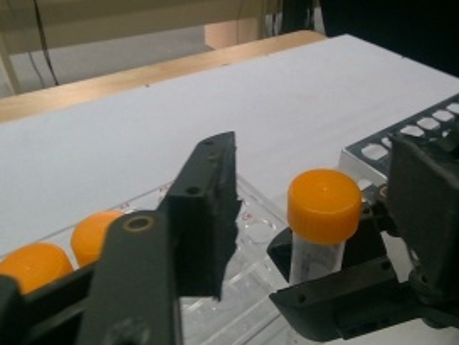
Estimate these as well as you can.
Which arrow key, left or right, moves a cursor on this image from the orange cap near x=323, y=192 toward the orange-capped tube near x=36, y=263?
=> left
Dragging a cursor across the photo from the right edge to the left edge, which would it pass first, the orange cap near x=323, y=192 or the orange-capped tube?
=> the orange cap
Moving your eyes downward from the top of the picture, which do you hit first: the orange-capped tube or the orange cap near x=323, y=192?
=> the orange cap
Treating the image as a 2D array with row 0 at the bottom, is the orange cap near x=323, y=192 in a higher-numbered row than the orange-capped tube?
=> yes
